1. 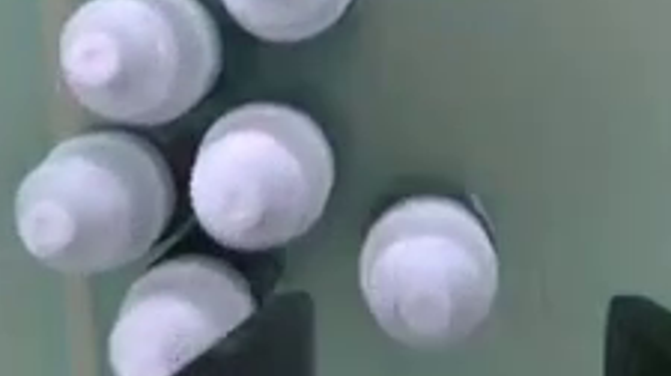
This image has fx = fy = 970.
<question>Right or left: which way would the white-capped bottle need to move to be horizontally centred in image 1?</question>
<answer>right</answer>
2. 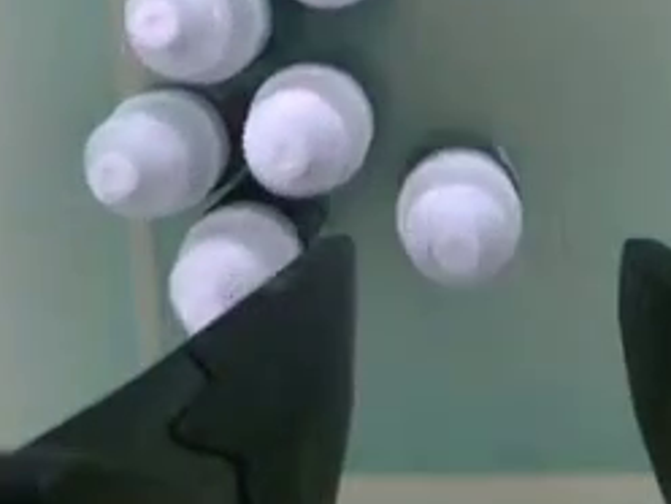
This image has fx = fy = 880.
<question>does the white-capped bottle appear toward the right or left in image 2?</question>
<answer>left</answer>
